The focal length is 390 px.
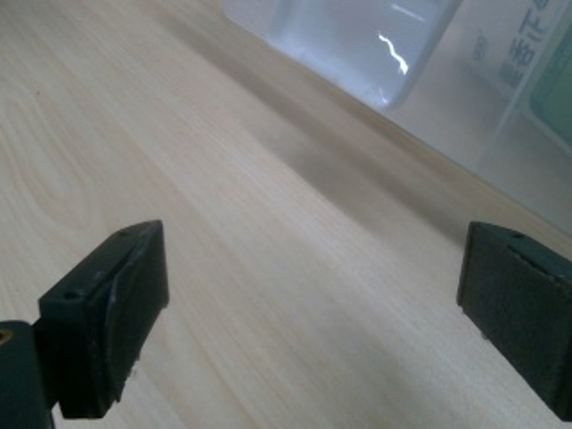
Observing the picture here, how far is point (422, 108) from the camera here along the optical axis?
20.7 cm

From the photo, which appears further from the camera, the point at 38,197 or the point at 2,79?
the point at 2,79

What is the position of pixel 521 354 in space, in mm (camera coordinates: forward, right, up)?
(79, 47, -28)

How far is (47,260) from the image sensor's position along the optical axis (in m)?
0.187

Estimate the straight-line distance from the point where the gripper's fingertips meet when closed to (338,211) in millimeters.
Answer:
73

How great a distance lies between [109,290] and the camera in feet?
0.223

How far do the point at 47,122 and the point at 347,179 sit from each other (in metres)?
0.187

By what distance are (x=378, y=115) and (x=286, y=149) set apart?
0.052 m

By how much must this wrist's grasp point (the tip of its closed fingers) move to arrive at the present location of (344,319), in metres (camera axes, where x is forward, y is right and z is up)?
(0.046, 0.017, -0.036)

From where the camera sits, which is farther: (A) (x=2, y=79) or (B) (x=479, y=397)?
(A) (x=2, y=79)

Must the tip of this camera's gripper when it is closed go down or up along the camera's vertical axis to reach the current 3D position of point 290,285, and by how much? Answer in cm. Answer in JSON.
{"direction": "down", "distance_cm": 2.4}

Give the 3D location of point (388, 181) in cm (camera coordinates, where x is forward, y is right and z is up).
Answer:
(18.8, 4.9, 1.6)

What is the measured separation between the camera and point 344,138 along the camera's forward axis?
7.99 inches

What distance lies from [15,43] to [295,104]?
225mm

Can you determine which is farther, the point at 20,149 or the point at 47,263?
the point at 20,149

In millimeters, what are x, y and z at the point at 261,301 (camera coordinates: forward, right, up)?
(166, -10, -37)

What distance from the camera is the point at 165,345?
0.160m

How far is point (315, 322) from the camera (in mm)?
159

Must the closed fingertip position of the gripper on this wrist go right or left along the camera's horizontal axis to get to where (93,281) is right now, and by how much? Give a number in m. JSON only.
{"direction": "left", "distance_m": 0.040}

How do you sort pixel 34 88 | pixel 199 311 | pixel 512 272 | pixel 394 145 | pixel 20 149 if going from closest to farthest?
pixel 512 272
pixel 199 311
pixel 394 145
pixel 20 149
pixel 34 88

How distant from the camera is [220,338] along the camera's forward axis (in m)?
0.160

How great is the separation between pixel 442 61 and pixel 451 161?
70 millimetres

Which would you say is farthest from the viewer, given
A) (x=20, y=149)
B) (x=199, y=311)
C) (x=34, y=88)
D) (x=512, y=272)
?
(x=34, y=88)

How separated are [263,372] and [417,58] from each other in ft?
0.415

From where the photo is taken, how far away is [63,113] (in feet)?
0.780

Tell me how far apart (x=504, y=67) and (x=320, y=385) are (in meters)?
0.175

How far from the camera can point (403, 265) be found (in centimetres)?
16.7
